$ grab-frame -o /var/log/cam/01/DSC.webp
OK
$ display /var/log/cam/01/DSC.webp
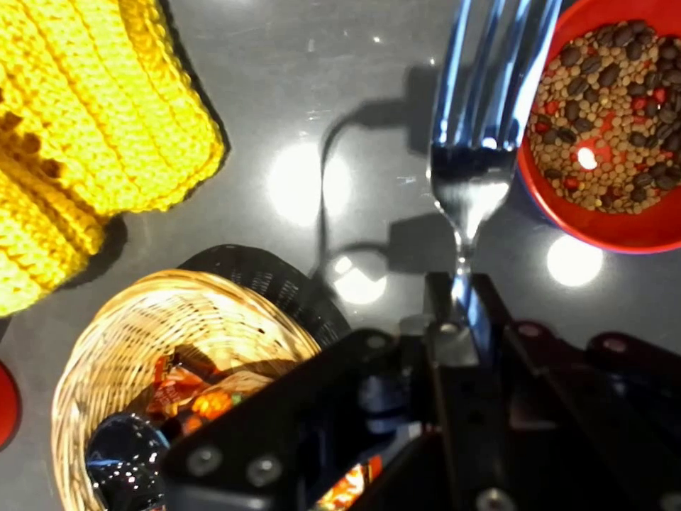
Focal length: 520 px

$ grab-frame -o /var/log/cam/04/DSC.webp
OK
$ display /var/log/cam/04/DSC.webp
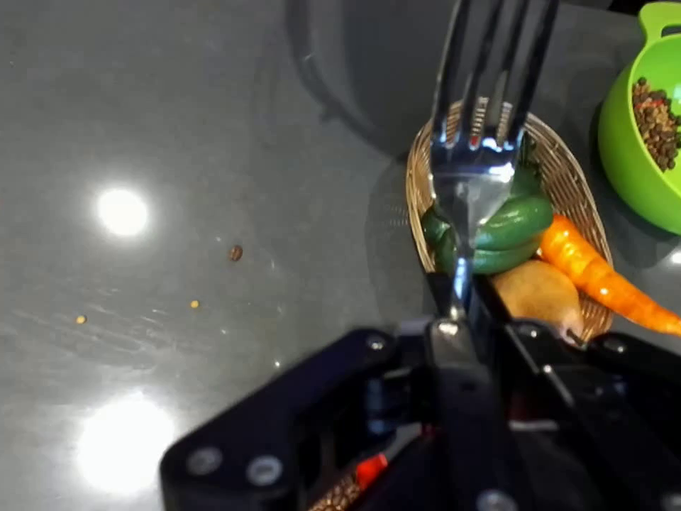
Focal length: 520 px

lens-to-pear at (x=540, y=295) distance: 36.3 centimeters.
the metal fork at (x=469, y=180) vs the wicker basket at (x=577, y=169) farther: The wicker basket.
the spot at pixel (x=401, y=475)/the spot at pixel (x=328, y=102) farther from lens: The spot at pixel (x=328, y=102).
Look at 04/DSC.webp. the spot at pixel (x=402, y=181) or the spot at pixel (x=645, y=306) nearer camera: The spot at pixel (x=645, y=306).
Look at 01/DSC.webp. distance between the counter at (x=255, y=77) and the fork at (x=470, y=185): 20.8 centimeters.
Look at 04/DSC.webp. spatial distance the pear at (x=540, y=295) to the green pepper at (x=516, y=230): 5.0 centimeters.
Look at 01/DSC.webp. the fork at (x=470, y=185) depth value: 15.2 centimeters.
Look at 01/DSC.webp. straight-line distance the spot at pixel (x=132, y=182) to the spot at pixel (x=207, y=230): 5.2 centimeters.
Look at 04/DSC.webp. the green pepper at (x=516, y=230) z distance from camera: 37.0 centimeters.
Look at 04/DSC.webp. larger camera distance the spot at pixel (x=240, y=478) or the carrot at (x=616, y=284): The carrot at (x=616, y=284).
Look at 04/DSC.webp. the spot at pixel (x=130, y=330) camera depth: 38.9 centimeters.
